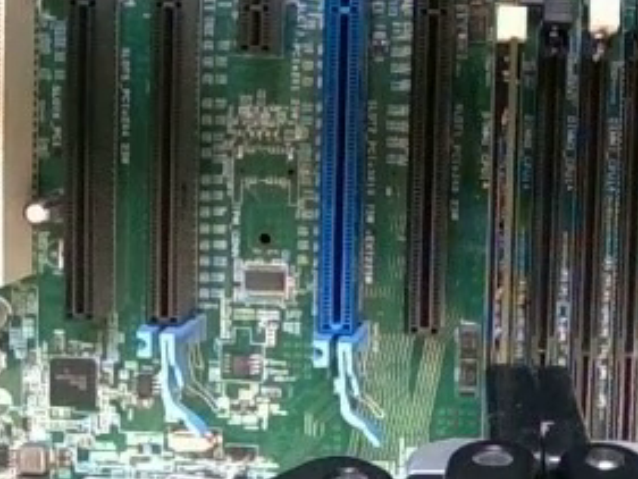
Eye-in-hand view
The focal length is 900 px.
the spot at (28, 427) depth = 24 cm
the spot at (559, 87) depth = 20 cm
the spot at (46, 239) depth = 23 cm
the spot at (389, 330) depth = 22 cm
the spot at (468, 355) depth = 22 cm
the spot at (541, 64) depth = 20 cm
